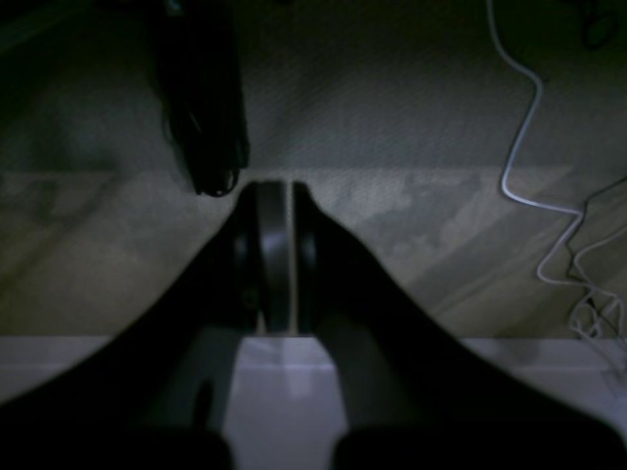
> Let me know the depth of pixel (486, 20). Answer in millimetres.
535 millimetres
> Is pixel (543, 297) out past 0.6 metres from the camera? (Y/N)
Y
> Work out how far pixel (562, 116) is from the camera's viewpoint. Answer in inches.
25.6 inches
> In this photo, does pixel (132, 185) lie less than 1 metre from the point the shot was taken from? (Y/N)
Y
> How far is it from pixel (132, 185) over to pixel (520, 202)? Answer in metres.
0.779 metres
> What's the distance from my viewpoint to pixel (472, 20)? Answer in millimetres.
533 millimetres
